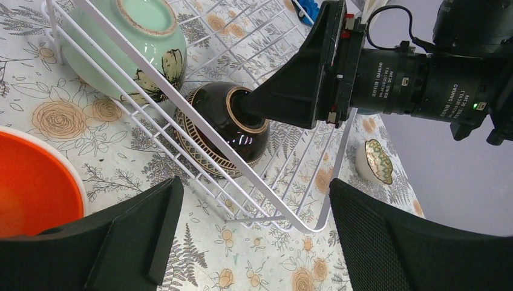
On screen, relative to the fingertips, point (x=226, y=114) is higher.
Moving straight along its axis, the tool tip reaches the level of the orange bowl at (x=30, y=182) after 0.5 inches.
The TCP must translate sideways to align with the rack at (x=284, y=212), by 0.9 inches right.
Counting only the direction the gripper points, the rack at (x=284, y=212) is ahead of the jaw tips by 0.5 inches.
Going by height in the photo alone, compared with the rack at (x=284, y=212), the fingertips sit higher.
